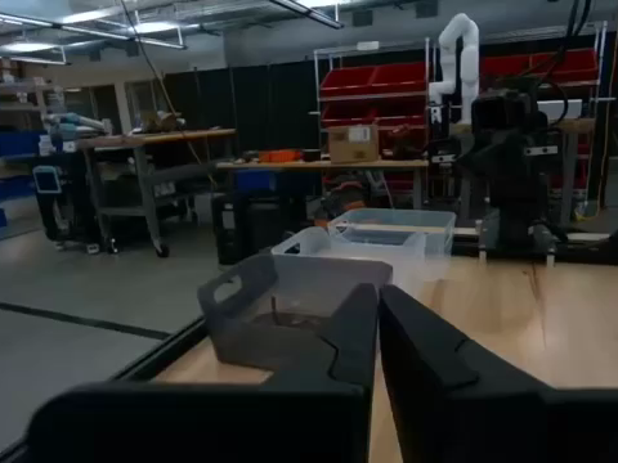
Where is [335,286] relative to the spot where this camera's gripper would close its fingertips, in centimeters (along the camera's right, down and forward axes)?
(1.5, 4.9, 41.8)

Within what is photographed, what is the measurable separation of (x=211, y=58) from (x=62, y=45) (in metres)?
1.952

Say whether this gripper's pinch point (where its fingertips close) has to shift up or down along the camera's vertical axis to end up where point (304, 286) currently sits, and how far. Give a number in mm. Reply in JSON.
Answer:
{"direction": "down", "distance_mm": 52}

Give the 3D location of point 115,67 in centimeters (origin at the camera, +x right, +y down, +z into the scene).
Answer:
(-247.3, -210.6, 555.1)

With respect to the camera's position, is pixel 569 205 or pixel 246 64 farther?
pixel 246 64

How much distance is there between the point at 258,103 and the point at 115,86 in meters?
2.111

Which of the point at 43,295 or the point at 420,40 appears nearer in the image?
the point at 43,295

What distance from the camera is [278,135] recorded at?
15.430 feet

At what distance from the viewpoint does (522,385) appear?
0.180ft

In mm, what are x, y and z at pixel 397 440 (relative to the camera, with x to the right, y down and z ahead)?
(72, 170, 330)

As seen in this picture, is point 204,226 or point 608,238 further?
point 204,226

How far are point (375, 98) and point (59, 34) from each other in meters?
4.298

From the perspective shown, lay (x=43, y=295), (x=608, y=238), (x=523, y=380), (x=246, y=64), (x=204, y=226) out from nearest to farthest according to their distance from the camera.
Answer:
(x=523, y=380) → (x=608, y=238) → (x=43, y=295) → (x=204, y=226) → (x=246, y=64)

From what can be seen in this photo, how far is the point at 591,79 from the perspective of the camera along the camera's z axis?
3.686 m

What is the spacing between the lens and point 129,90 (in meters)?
5.523

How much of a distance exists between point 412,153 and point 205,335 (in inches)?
102.72

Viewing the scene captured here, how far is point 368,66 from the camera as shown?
14.137 feet

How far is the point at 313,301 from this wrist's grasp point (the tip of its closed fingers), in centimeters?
44.6

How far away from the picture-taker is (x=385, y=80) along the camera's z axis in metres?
4.075

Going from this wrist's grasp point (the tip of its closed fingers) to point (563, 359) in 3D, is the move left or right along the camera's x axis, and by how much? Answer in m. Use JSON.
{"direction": "right", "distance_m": 0.246}

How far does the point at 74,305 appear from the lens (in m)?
2.821

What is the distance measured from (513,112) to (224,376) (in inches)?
18.92

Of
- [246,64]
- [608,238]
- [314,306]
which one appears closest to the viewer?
[314,306]

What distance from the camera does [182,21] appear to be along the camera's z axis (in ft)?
17.632

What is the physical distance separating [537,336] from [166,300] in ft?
8.630

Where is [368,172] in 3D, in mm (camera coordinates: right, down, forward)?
(498, -482, 3415)

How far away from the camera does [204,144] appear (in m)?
4.198
